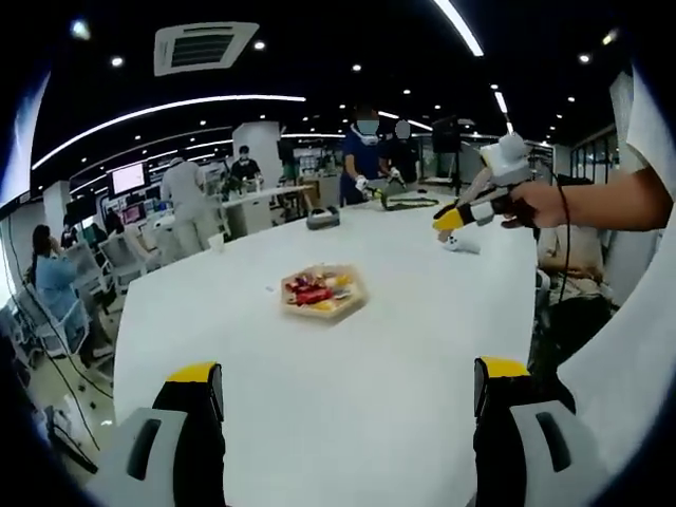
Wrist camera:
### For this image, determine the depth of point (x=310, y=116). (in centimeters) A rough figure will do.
~521 cm.

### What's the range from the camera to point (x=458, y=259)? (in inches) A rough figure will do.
~26 in.

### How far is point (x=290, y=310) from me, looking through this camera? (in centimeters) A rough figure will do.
~46 cm.

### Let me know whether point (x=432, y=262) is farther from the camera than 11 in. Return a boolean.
True

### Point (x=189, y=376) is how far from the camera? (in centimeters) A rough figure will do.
~7 cm.

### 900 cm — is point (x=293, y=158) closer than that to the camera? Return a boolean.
True

